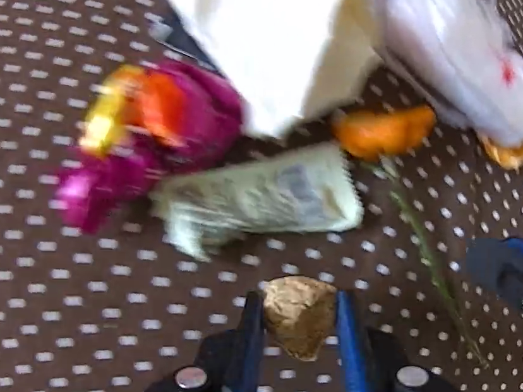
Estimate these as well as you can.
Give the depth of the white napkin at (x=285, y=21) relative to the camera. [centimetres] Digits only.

11.1

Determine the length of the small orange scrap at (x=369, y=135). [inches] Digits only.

1.6

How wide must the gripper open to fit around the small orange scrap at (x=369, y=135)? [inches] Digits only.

0.7

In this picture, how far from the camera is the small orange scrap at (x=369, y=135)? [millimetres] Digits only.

152

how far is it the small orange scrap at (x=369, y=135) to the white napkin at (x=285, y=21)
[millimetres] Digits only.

60

